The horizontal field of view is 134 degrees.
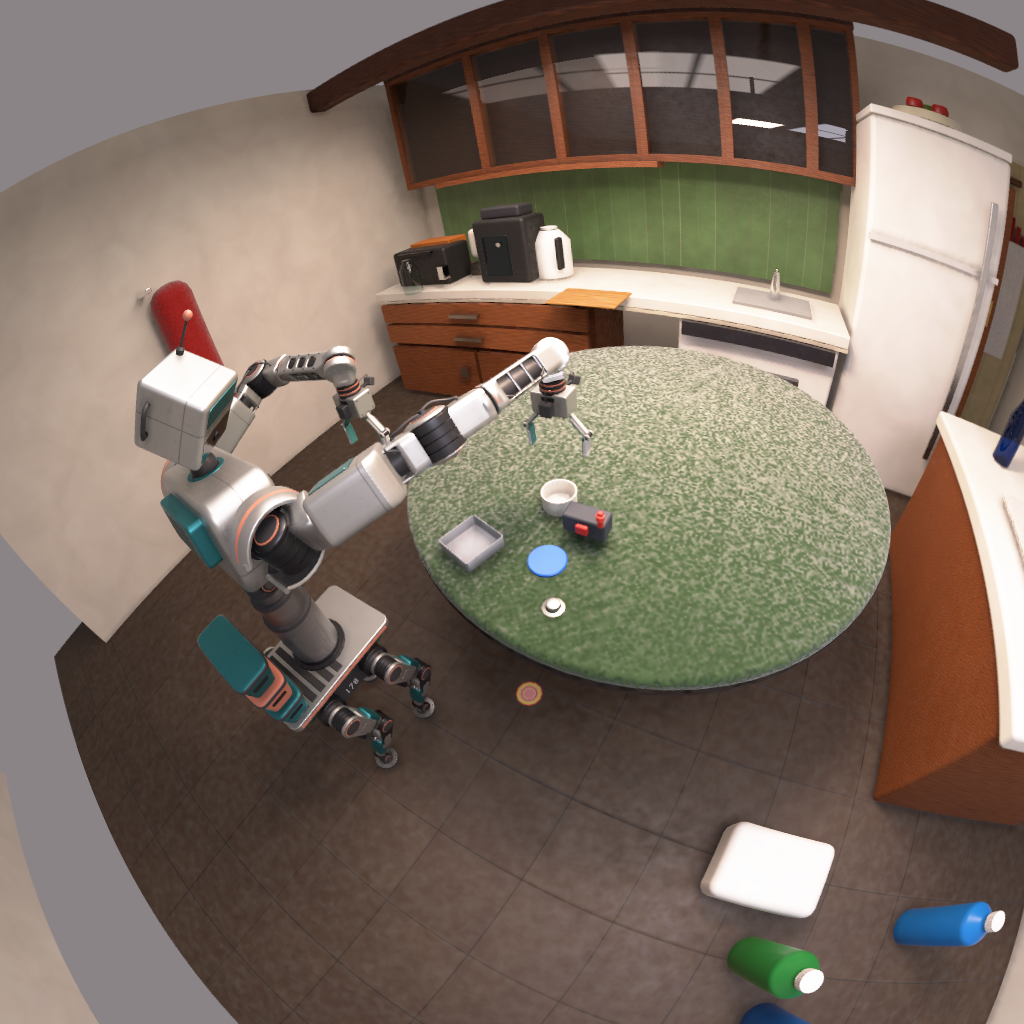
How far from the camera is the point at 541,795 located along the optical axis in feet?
4.383

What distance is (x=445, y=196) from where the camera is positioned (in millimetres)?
3221

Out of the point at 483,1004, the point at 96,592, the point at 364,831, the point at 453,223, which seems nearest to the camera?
the point at 483,1004

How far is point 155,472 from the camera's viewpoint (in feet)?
7.377

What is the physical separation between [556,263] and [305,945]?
12.128ft

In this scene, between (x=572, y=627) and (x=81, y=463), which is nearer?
(x=572, y=627)

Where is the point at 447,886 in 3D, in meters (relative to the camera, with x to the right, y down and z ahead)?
(-0.222, 1.291, 1.113)

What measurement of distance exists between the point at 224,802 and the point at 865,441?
3809mm

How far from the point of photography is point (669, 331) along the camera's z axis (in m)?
3.233

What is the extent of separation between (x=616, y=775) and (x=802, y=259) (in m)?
3.220

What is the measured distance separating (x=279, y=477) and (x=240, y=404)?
7.393 ft

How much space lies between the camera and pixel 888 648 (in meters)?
1.404

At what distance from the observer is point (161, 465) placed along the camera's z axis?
227.8cm

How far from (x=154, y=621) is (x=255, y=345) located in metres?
2.057

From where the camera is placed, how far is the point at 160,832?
3.890 ft

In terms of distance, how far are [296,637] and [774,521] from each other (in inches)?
55.01

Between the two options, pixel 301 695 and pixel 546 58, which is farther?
pixel 546 58

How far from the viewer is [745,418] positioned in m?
1.452

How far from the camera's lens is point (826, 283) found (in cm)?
218.2

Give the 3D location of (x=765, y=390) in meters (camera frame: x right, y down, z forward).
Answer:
(1.062, -0.509, 1.579)

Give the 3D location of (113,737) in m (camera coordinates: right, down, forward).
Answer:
(-2.304, 1.304, 1.540)

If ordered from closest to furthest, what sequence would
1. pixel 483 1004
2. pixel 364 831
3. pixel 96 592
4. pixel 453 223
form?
pixel 483 1004 → pixel 364 831 → pixel 96 592 → pixel 453 223
